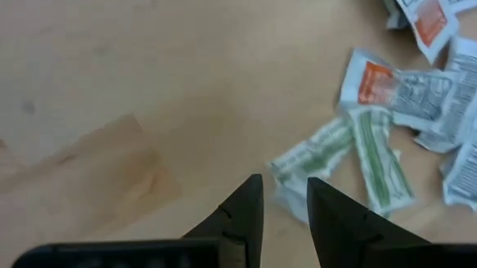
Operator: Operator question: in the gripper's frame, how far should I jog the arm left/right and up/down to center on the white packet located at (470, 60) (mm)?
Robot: The in-plane displacement from the gripper axis to the white packet located at (470, 60) amounts to 98 mm right and 48 mm up.
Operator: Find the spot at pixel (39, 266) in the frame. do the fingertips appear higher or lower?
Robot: In the frame, the fingertips appear higher than the spot at pixel (39, 266).
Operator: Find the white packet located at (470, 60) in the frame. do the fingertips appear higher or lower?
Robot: The fingertips are lower in the frame.
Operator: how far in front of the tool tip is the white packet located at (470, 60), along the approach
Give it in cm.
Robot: 4.8 cm in the pointing direction.
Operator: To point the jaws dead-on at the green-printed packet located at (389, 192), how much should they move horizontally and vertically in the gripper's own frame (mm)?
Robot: In the end effector's frame, pointing the fingers straight at the green-printed packet located at (389, 192) calls for a shift of 58 mm right and 20 mm down.
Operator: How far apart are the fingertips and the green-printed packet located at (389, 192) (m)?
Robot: The green-printed packet located at (389, 192) is 0.069 m away.
